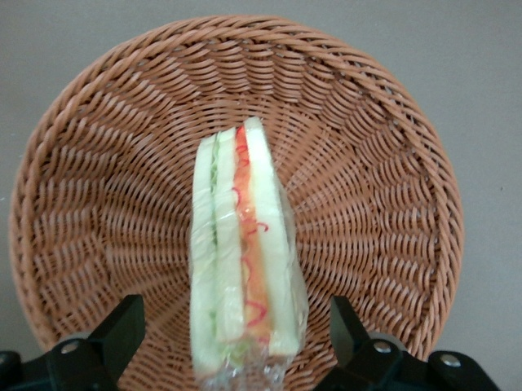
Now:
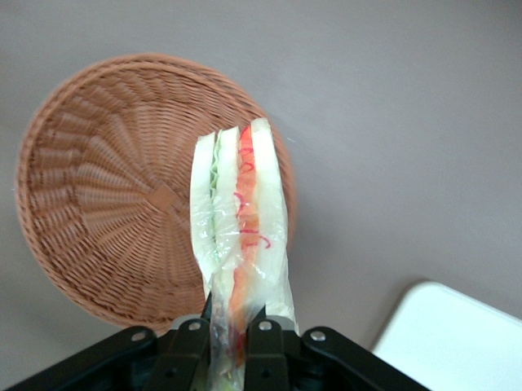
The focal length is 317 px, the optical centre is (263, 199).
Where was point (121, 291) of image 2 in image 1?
[154, 372]
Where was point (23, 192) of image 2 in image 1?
[22, 213]
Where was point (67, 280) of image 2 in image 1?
hidden
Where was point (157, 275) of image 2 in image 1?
hidden
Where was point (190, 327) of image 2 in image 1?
on the gripper
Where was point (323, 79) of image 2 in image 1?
[487, 94]
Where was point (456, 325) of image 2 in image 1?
out of view
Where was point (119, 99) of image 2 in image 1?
[195, 84]
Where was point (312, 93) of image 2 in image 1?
[469, 112]
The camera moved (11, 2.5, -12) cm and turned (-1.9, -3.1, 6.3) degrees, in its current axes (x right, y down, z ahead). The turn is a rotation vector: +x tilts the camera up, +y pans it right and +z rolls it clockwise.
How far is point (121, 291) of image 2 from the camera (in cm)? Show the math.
In image 1: (154, 372)
Lens distortion: small
Corrected for the turn = (154, 372) rotated by (1.9, 3.1, -6.3) degrees = (193, 366)
Shift in y = 366 − 291 = 75 px
Pixels from centre = 366 − 199 = 167 px
Depth = (focal length × move down − pixels from centre × move ahead) ÷ shift = (317 × 2.5 − 167 × (-12)) ÷ 75 = (792.5 − (-2004)) ÷ 75 = 2796.5 ÷ 75 = 37.3 cm
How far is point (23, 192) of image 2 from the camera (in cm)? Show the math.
In image 1: (22, 213)
Lens distortion: small
Corrected for the turn = (22, 213) rotated by (1.9, 3.1, -6.3) degrees = (51, 227)
Shift in y = 227 − 192 = 35 px
Pixels from centre = 227 − 199 = 28 px
Depth = (focal length × move down − pixels from centre × move ahead) ÷ shift = (317 × 2.5 − 28 × (-12)) ÷ 35 = (792.5 − (-336)) ÷ 35 = 1128.5 ÷ 35 = 32.2 cm
